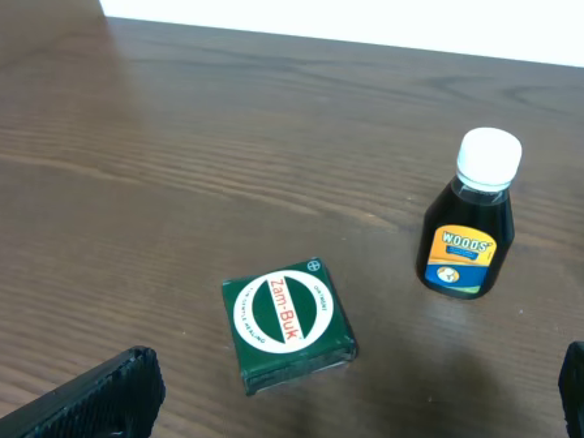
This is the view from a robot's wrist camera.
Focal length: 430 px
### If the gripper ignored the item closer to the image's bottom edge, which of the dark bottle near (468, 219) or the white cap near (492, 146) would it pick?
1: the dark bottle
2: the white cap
2

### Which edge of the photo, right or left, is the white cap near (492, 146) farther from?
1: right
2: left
2

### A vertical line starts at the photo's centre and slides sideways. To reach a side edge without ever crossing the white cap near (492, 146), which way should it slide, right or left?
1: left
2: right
1

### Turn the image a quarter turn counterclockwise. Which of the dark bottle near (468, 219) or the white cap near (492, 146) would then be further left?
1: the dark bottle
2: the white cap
2

